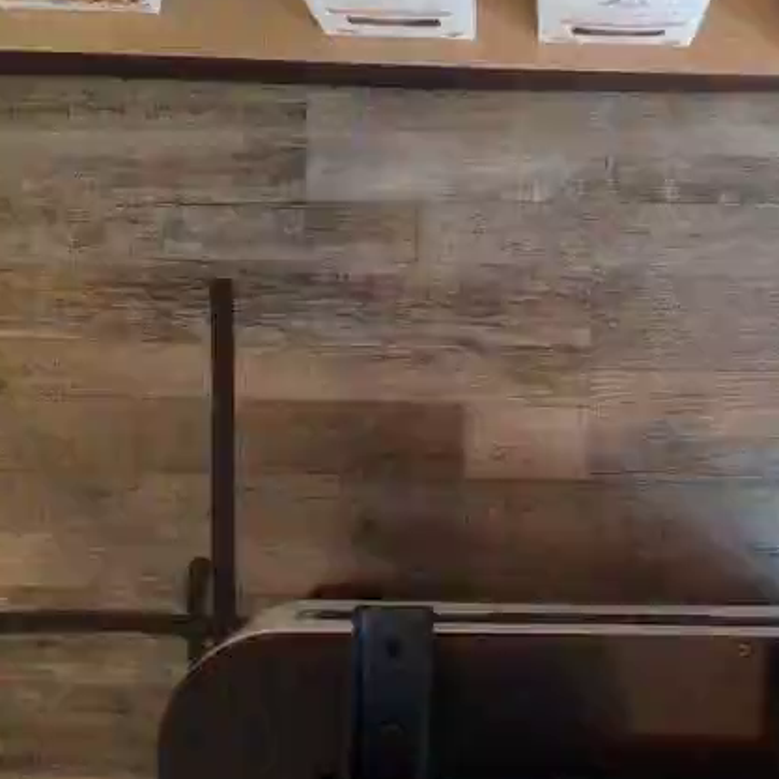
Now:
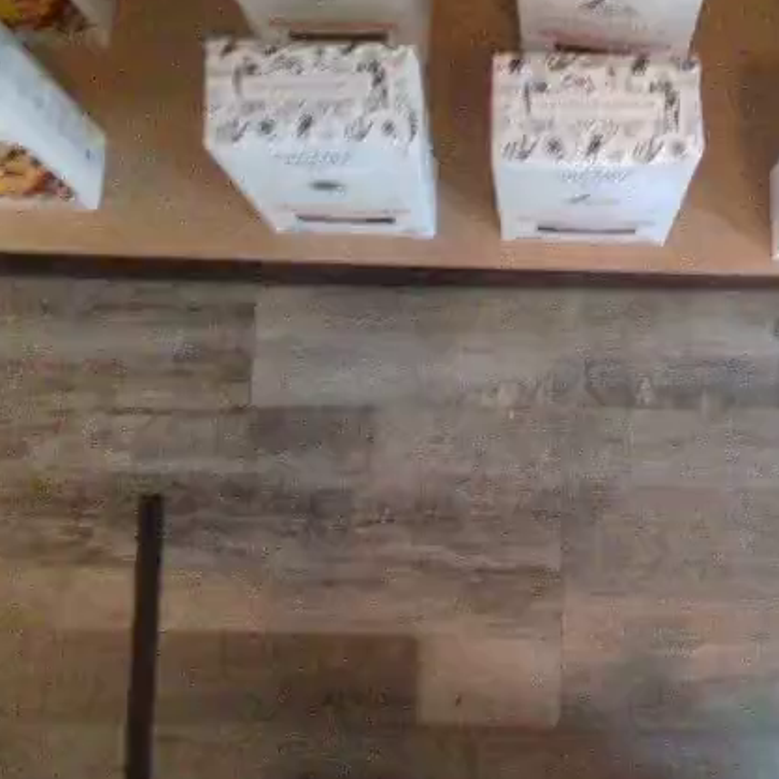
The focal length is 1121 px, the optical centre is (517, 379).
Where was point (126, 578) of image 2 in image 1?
[201, 352]
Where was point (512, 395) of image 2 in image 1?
[546, 190]
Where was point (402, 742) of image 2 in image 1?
[450, 495]
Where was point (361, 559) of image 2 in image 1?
[411, 338]
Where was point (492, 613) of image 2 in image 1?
[527, 386]
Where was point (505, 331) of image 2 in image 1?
[539, 130]
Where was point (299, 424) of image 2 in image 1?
[352, 217]
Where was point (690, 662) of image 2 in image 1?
[705, 426]
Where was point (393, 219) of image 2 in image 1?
[438, 22]
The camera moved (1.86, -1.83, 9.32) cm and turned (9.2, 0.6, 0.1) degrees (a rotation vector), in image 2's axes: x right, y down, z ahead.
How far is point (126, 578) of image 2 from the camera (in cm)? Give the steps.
Match in image 1: (201, 352)
Lens distortion: small
With the camera's turn undone = (201, 352) rotated by (-9.2, -0.6, -0.1) degrees = (185, 534)
Shift in x = 185 - 126 = 59 px
Pixels from centre = 185 - 517 = -332 px
Depth = (focal length * move right - pixels from centre * move ahead) / shift = (1121 * 1.86 - (-332) * 9.32) / 59 = (2085.06 - (-3094.24)) / 59 = 5179.3 / 59 = 87.8 cm
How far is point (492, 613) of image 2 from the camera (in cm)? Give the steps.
Match in image 1: (527, 386)
Lens distortion: small
With the camera's turn undone = (527, 386) rotated by (-9.2, -0.6, -0.1) degrees = (515, 568)
Shift in y = 568 - 613 = -45 px
Pixels from centre = 568 - 379 = 189 px
Depth = (focal length * move down - pixels from centre * move ahead) / shift = (1121 * (-1.83) - 189 * 9.32) / (-45) = (-2051.43 - 1761.48) / (-45) = -3812.91 / (-45) = 84.7 cm
